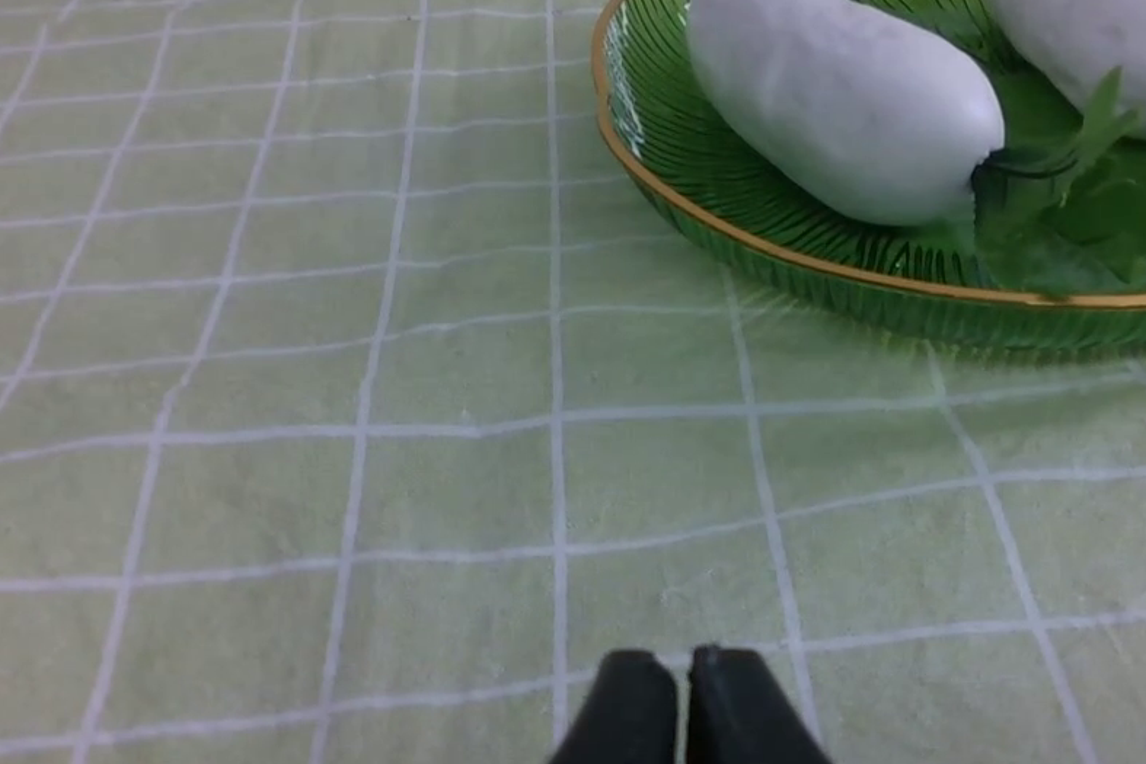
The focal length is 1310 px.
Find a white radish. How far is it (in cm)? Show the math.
Pixel: (843, 89)
Edges: (792, 180), (877, 10)
Size in the image = √((877 - 792)² + (180 - 10)²) = 190 px
Real size ≈ 5.1 cm
Distance = focal length · real size / size in the image = 1310 · 5.1 / 190 = 35.2 cm
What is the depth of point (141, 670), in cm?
27.4
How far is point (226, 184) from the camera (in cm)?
41.9
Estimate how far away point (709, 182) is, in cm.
39.9
